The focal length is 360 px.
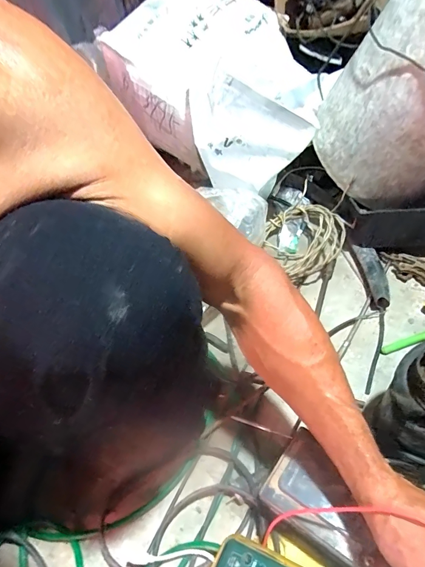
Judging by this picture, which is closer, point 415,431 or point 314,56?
point 415,431

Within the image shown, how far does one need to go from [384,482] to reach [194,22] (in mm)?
954

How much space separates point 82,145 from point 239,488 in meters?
0.430

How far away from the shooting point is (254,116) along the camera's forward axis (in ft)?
2.140

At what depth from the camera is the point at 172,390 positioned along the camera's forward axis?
565 millimetres

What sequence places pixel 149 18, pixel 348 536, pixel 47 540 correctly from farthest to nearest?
pixel 149 18 > pixel 47 540 > pixel 348 536

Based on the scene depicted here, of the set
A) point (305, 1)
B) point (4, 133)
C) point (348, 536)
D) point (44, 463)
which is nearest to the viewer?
point (4, 133)

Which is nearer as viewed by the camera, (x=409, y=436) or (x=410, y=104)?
(x=409, y=436)

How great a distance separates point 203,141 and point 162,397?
1.510ft

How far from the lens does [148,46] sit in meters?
0.867

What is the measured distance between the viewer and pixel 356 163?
2.108 ft

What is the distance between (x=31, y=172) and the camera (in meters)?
0.215

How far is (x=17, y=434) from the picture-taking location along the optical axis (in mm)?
549

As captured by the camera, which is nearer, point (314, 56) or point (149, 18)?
point (149, 18)

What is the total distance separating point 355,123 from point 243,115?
188 millimetres

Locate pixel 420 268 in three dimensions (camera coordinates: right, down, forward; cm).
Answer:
(40.2, -2.6, 65.7)

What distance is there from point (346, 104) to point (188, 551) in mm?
717

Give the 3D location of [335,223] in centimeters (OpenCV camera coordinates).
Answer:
(24.7, -11.4, 70.3)

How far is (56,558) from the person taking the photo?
454 mm

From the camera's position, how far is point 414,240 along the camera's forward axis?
655mm

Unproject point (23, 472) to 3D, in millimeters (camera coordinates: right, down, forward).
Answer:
(-276, 283, 521)

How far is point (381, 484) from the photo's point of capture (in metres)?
0.289

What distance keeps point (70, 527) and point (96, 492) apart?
51 millimetres
